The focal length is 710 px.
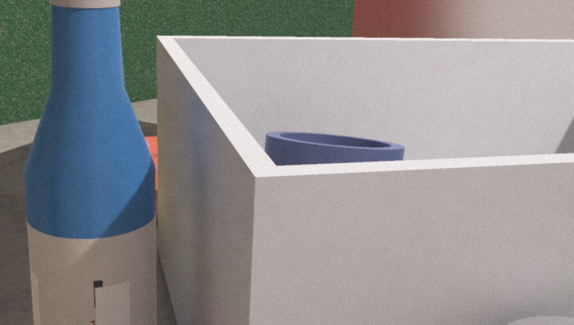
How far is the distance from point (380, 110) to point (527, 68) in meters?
0.135

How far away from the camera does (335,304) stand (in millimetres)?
267

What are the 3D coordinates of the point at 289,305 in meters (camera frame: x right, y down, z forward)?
(0.001, 0.053, 0.261)

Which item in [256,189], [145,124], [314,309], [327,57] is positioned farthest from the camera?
[145,124]

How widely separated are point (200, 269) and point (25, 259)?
232 mm

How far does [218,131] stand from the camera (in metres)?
0.300

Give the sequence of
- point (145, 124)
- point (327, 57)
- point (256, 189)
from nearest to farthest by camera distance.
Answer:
point (256, 189) < point (327, 57) < point (145, 124)

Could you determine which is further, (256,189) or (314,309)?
(314,309)

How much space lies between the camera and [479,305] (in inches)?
11.29

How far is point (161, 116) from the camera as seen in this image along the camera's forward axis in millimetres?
504

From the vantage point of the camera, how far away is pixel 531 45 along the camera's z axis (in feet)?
1.937

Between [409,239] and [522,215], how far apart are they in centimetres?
4.9

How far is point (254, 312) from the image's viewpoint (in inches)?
10.16

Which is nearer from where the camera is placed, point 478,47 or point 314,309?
point 314,309

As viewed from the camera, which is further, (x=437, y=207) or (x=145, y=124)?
(x=145, y=124)

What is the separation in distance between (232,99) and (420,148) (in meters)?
0.167

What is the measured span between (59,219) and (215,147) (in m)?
0.076

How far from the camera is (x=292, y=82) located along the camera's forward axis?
1.778ft

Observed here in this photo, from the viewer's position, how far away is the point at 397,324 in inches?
10.96

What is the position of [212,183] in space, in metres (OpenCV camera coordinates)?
(-0.034, 0.010, 0.320)

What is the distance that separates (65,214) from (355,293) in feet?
0.434

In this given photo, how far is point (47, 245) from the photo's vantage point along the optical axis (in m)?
0.318

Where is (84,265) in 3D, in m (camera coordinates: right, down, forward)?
(-0.091, 0.046, 0.318)
